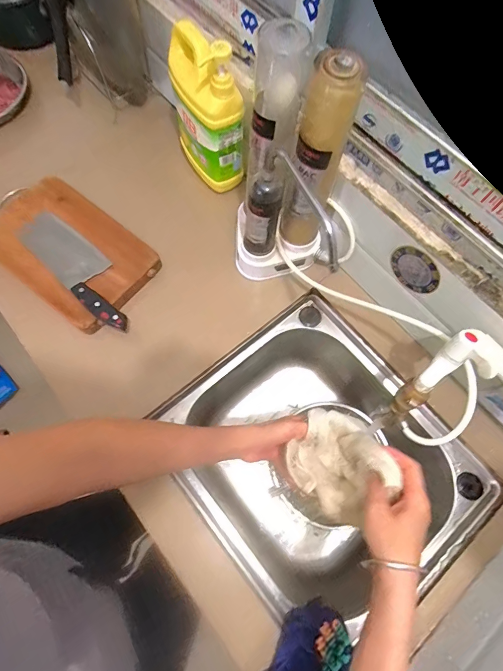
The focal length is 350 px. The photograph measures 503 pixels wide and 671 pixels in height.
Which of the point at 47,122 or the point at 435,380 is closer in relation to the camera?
the point at 435,380

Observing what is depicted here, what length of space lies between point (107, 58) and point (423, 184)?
609 millimetres

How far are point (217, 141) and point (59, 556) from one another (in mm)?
593

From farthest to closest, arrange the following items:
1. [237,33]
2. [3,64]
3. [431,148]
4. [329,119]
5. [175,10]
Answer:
1. [3,64]
2. [175,10]
3. [237,33]
4. [431,148]
5. [329,119]

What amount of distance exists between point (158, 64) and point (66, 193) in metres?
0.332

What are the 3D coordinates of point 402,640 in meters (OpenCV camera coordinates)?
(0.133, 0.268, 0.311)

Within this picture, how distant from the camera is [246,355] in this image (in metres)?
0.605

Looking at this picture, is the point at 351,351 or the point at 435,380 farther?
the point at 351,351

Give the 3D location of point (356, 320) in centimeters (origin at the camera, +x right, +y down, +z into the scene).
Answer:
(18.2, -2.6, 61.6)

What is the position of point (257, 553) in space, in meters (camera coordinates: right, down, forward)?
(0.010, 0.358, 0.582)

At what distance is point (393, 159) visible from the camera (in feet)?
1.566

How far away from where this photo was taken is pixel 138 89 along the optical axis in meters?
0.733

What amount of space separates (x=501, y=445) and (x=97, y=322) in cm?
66.2

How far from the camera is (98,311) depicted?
0.542 metres

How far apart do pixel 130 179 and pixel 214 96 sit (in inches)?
19.31

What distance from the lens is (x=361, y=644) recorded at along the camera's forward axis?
318 mm

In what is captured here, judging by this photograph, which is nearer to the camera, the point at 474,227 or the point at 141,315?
the point at 474,227

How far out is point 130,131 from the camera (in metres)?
0.805

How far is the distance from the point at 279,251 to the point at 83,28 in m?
0.526

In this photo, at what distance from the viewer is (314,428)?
51.0 cm

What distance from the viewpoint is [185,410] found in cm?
57.1

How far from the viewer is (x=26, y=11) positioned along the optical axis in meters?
0.744

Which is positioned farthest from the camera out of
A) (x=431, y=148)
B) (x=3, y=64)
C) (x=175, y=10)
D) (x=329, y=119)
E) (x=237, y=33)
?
(x=3, y=64)
